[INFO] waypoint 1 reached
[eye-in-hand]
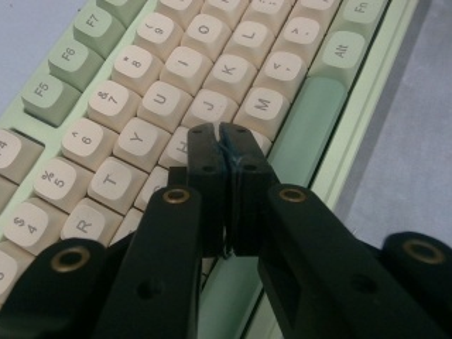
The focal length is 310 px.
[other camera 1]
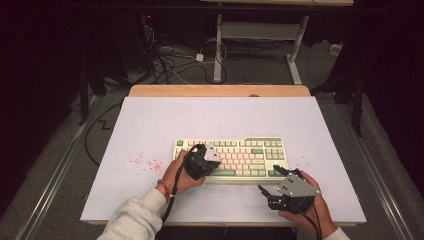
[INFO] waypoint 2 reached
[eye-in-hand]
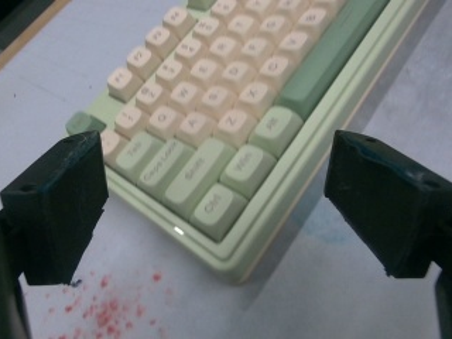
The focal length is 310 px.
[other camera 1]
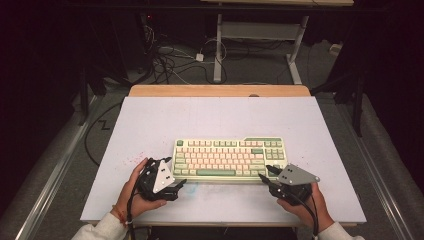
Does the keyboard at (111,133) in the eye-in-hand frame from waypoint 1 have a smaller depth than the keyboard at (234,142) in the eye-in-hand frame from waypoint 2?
Yes
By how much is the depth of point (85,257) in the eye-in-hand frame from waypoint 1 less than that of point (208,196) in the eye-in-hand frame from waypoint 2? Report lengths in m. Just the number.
0.076
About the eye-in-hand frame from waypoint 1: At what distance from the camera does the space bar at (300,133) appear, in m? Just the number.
0.116
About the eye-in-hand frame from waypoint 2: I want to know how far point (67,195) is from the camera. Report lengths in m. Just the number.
0.075
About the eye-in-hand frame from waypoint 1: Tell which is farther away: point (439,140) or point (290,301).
point (439,140)
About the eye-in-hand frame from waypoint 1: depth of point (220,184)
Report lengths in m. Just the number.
0.082
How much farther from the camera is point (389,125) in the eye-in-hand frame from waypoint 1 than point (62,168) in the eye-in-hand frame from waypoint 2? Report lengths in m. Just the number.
0.070
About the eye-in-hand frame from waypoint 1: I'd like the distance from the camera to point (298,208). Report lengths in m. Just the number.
0.074
